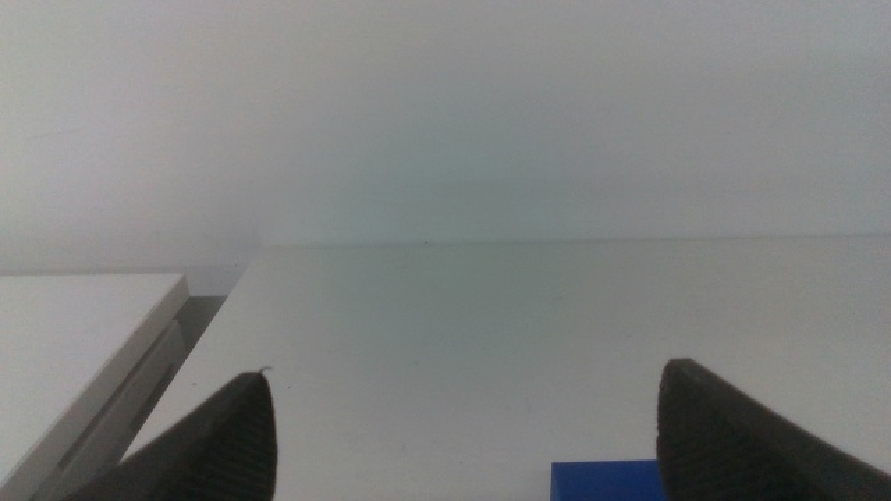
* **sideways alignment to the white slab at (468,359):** 1.4 cm right
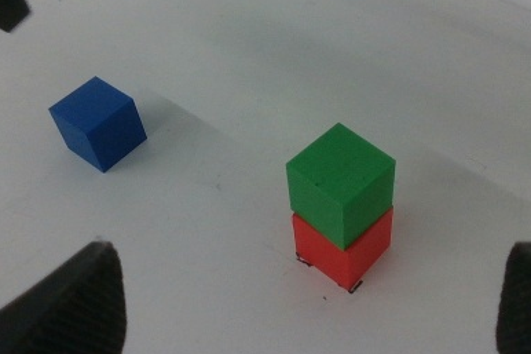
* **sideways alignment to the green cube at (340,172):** 3.1 cm right
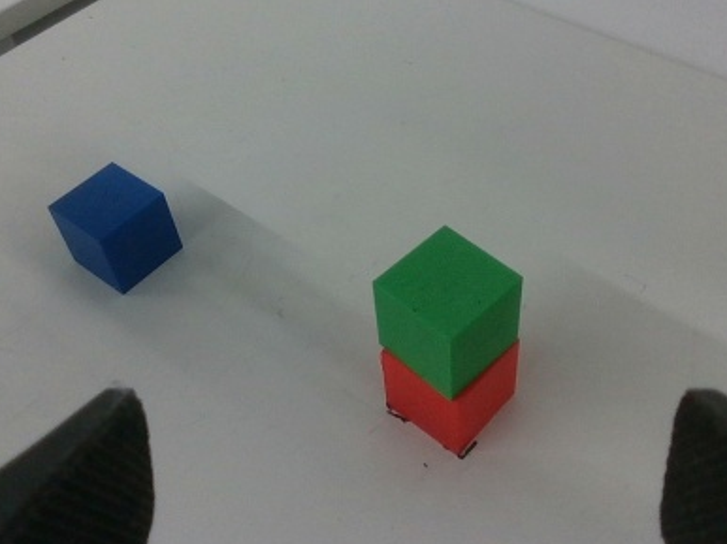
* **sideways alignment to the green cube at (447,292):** 3.1 cm right
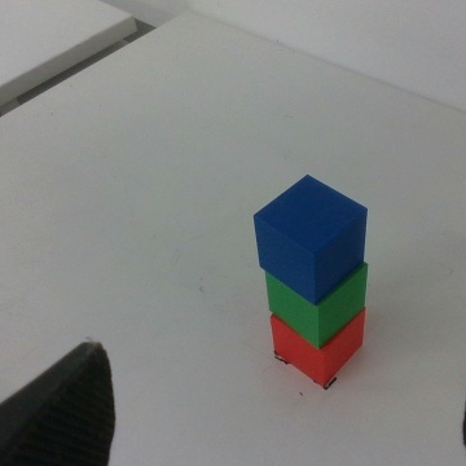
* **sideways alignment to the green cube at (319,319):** 3.2 cm right
